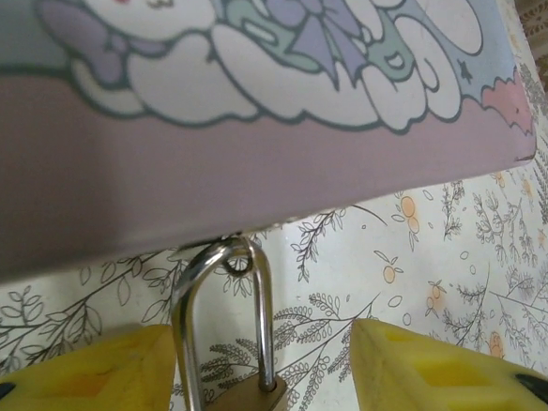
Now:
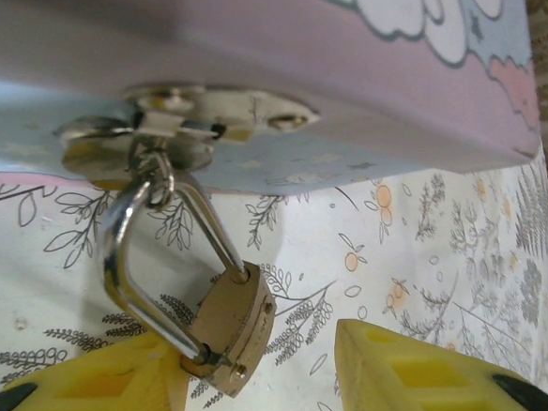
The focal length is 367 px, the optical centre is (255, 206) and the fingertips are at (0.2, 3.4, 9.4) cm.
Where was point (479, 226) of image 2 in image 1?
[502, 212]
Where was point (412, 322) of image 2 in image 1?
[454, 318]
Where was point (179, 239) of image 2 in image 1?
[243, 288]
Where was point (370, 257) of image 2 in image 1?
[405, 266]
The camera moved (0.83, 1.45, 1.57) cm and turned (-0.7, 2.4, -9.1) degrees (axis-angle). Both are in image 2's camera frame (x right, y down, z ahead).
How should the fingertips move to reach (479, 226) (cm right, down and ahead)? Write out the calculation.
Match in image 1: (502, 212)
Lens distortion: small
Without the rotation = (502, 212) rotated by (0.7, -2.4, 9.1) degrees = (477, 244)
Shift in y = 244 - 226 = 18 px
Pixels from centre = 244 - 206 = 38 px
Depth = (focal length × move down - pixels from centre × move ahead) / shift = (367 × 1.45 - 38 × 1.57) / 18 = (532.15 - 59.66) / 18 = 472.49 / 18 = 26.2 cm
Right of the camera = (x - centre x) × depth / focal length = (479 - 255) × 26.2 / 367 = 16.0 cm
Down from the camera = (y - centre y) × depth / focal length = (226 - 206) × 26.2 / 367 = 1.4 cm
From the fingertips = (right, down, depth) - fingertips = (16.0, 1.4, 26.2) - (0.2, 3.4, 9.4) = (15.8, -2.0, 16.8) cm
Would closing now pinch that exact spot? no
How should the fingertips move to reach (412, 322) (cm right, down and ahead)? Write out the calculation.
Match in image 1: (454, 318)
Lens distortion: small
Without the rotation = (454, 318) rotated by (0.7, -2.4, 9.1) degrees = (415, 339)
Shift in y = 339 - 322 = 17 px
Pixels from centre = 339 - 206 = 133 px
Depth = (focal length × move down - pixels from centre × move ahead) / shift = (367 × 1.45 - 133 × 1.57) / 17 = (532.15 - 208.81) / 17 = 323.34 / 17 = 19.0 cm
Right of the camera = (x - centre x) × depth / focal length = (412 - 255) × 19.0 / 367 = 8.1 cm
Down from the camera = (y - centre y) × depth / focal length = (322 - 206) × 19.0 / 367 = 6.0 cm
From the fingertips = (right, down, depth) - fingertips = (8.1, 6.0, 19.0) - (0.2, 3.4, 9.4) = (7.9, 2.6, 9.6) cm
Would closing now pinch that exact spot? no
